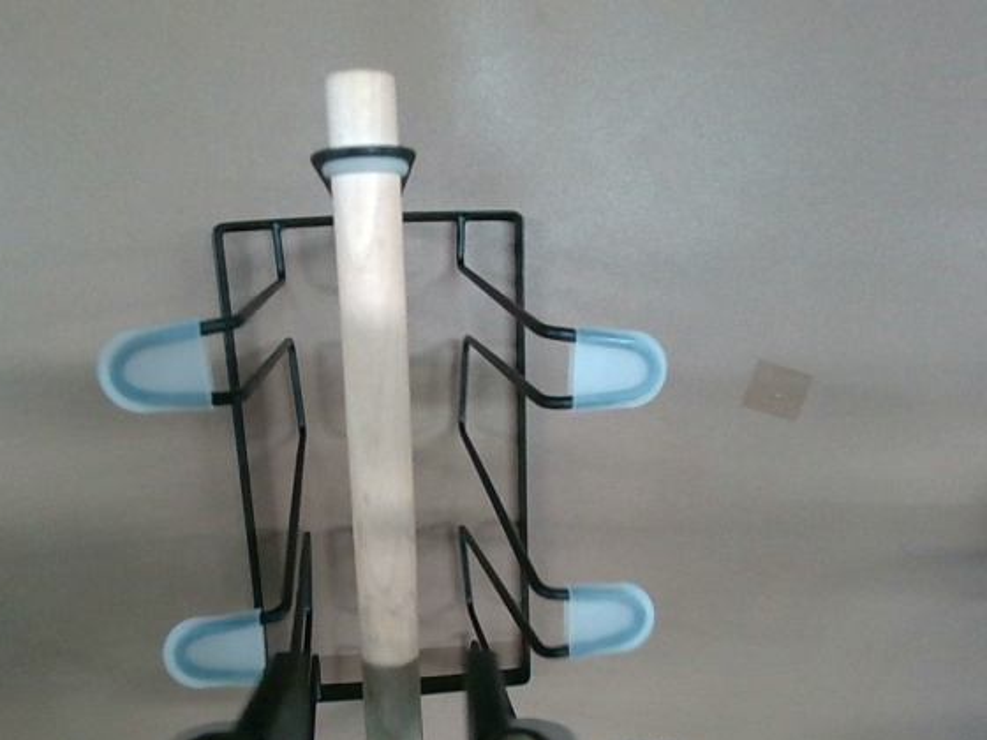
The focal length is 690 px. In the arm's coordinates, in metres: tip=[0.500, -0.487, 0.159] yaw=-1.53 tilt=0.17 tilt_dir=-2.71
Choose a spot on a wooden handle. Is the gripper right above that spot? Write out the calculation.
Wooden handle: at (358, 96)
Where the gripper would land: (385, 687)
Offset right in the picture ≈ -0.001 m
Offset up in the picture ≈ 0.133 m
Picture right, in the arm's axes = (cos(yaw), sin(yaw)) = (cos(-1.53), sin(-1.53)) = (0.041, -0.999)
Picture up, in the arm's axes = (-sin(yaw), cos(yaw)) = (0.999, 0.041)
Move = offset right × picture right + offset up × picture up = -0.001 × (0.041, -0.999) + 0.133 × (0.999, 0.041) = (0.133, 0.006) m
Target = tip + move = (0.500, -0.487) + (0.133, 0.006) = (0.633, -0.481) m
Length of the move = √(0.133² + 0.006²) = 0.133 m
Lined up (within 0.02 m)? 0.133 ≥ 0.02, so no
